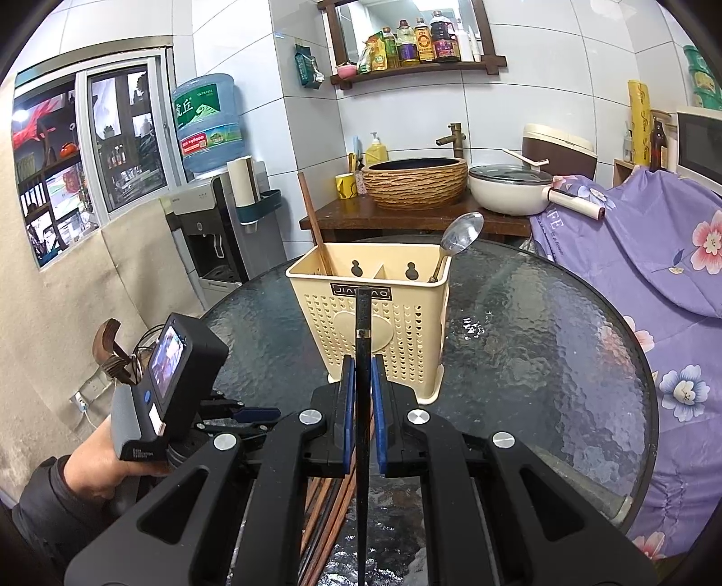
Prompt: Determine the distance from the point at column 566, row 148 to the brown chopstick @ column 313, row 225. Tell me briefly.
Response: 925 millimeters

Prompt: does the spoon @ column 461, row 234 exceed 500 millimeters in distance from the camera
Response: no

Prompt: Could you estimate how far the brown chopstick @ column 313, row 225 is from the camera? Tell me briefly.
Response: 290 millimeters or so.

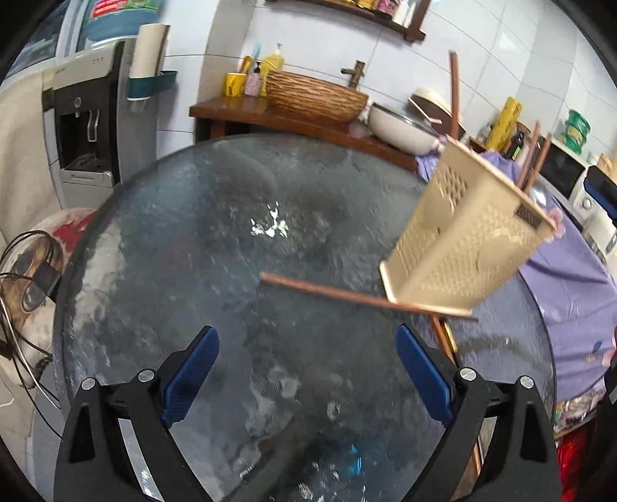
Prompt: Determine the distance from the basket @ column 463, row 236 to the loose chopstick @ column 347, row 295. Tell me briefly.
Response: 116 millimeters

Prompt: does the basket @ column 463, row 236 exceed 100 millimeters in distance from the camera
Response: yes

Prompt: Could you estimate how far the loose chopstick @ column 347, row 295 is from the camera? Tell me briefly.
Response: 216 millimeters or so.

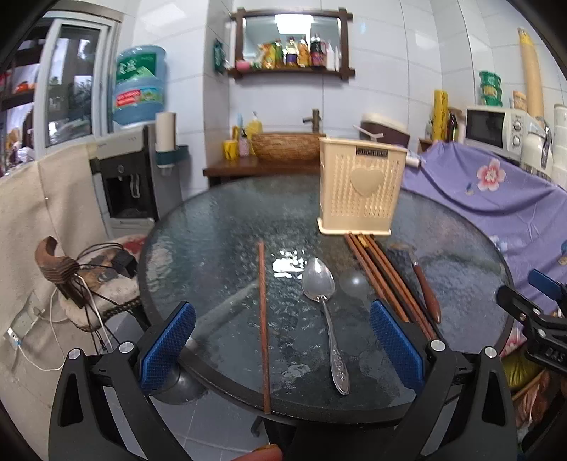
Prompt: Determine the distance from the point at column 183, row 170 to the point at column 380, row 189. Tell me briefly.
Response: 1000 millimeters

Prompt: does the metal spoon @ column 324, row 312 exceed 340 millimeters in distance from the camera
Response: no

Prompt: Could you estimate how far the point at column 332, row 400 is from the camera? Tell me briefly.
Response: 130 millimeters or so.

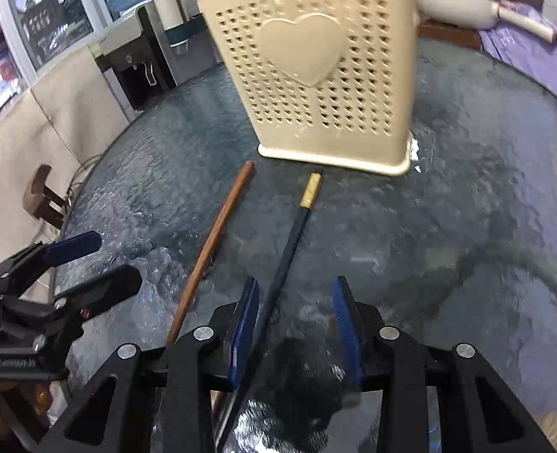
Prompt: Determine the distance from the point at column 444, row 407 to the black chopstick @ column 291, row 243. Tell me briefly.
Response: 133 millimeters

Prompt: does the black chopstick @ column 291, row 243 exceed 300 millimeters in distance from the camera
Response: no

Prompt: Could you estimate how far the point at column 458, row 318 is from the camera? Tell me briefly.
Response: 115 millimeters or so.

